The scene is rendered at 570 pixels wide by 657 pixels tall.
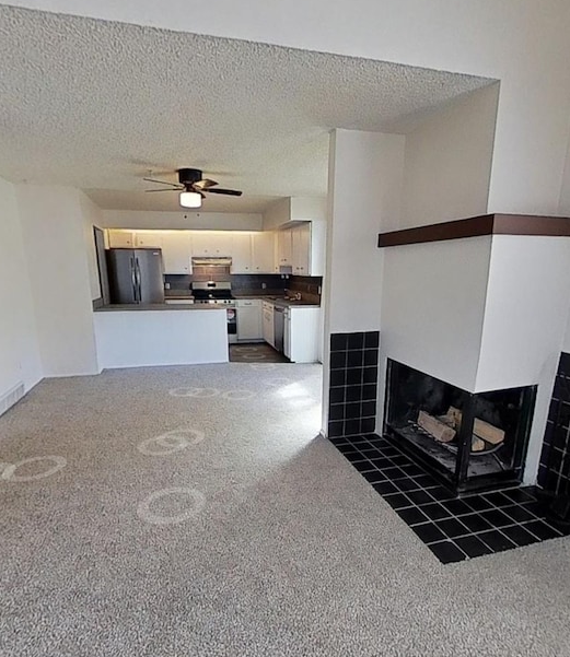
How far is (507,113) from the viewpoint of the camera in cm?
207

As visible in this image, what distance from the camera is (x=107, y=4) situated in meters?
1.50

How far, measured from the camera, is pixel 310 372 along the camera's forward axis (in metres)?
5.11

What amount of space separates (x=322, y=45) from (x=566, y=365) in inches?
87.6

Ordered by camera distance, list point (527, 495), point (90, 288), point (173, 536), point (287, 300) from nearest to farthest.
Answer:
1. point (173, 536)
2. point (527, 495)
3. point (90, 288)
4. point (287, 300)

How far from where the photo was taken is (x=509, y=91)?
6.71 feet

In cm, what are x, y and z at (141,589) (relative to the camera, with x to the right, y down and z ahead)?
(-64, 118, 167)

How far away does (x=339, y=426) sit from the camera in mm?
3177

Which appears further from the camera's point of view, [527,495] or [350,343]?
[350,343]

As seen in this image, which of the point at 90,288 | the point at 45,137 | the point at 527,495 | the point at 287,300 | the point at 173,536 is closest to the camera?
the point at 173,536

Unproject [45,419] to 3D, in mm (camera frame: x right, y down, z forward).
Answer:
(-2247, 856, 3514)

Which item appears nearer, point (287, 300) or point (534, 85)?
point (534, 85)

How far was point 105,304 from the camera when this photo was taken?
5867 mm

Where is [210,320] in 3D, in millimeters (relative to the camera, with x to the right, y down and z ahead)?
(-1086, -105, 5497)

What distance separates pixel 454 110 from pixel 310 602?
280 cm

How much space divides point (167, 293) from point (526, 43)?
6.38 meters

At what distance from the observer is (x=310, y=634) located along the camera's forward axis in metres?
1.47

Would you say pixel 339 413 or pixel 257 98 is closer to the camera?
pixel 257 98

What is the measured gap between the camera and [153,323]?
5.33 m

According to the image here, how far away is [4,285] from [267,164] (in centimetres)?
299

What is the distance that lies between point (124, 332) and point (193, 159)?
2.76m

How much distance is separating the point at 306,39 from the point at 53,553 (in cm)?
274

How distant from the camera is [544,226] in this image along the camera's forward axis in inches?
81.5
